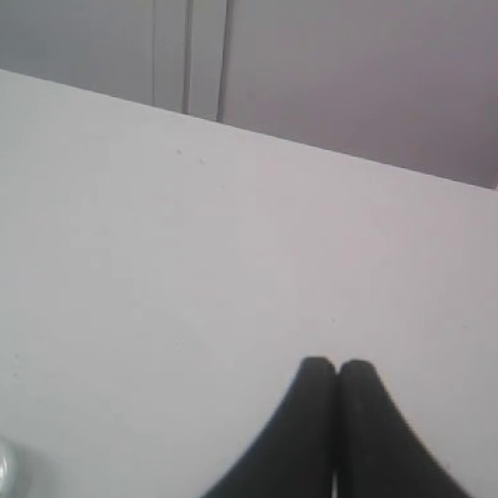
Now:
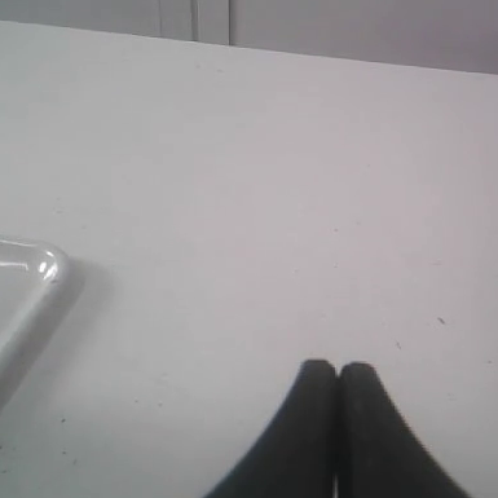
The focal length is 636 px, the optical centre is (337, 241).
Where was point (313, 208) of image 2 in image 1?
[270, 384]
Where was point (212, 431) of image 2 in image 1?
out of view
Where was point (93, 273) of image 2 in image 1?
[42, 470]
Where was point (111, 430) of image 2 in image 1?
out of view
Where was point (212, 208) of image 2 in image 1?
[170, 379]
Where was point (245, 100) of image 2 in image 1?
[222, 212]
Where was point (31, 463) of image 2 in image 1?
out of view
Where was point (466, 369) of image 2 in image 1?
out of view
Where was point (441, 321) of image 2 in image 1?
out of view
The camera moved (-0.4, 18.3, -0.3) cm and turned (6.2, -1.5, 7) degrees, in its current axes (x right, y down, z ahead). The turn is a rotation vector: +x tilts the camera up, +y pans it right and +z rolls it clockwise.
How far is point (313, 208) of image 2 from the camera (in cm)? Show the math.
In image 1: (270, 384)
Lens distortion: small
Without the rotation = (270, 384) rotated by (-6.2, 1.5, -7) degrees = (308, 464)
Disparity in y = 464 - 208 = 256 px
Pixels from centre = 464 - 241 = 223 px
Depth = (focal length · move down - pixels from centre · move ahead) / disparity = (636 · 18.3 - 223 · (-0.3)) / 256 = (11638.8 - (-66.9)) / 256 = 11705.7 / 256 = 45.7 cm
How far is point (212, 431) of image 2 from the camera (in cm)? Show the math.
In image 1: out of view, so can't triangulate
Depth ≈ 30.0 cm
